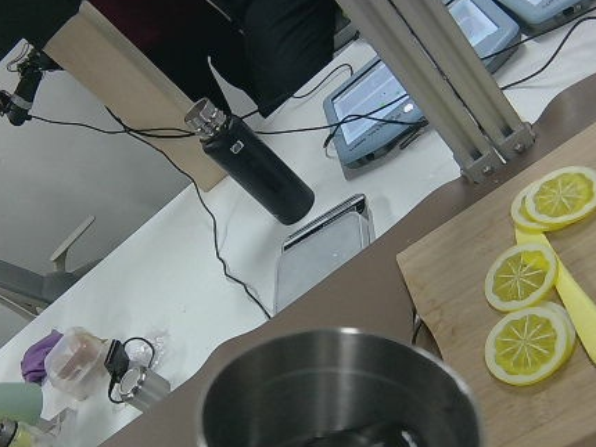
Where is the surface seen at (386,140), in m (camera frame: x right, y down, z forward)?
(0.124, -0.117, 0.922)

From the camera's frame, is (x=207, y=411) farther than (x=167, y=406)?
No

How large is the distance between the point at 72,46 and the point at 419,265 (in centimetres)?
79.5

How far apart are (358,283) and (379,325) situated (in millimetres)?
67

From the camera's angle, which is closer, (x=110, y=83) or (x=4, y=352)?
(x=110, y=83)

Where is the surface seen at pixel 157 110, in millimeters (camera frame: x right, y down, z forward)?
(-256, -206, 1174)

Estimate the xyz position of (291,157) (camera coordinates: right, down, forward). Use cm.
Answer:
(-1.1, -11.6, 113.7)

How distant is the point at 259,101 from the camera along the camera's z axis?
1417 mm

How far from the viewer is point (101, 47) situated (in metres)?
1.103

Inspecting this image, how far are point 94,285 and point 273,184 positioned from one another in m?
0.625

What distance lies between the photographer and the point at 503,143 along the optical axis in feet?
1.907

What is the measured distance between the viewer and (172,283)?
114.3cm

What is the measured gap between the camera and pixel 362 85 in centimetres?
105.7

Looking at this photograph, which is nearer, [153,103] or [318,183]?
[318,183]

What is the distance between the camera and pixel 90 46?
110.0cm

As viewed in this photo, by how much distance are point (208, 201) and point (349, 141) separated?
0.384 m

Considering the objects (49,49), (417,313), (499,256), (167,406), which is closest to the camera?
(499,256)

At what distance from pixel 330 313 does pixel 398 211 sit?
0.834ft

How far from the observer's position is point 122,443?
72.9 cm

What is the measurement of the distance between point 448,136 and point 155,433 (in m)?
0.440

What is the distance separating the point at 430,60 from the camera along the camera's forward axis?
0.534m

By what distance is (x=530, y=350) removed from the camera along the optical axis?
1.429ft

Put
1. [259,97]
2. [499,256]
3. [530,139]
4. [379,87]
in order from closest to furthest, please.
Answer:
1. [499,256]
2. [530,139]
3. [379,87]
4. [259,97]
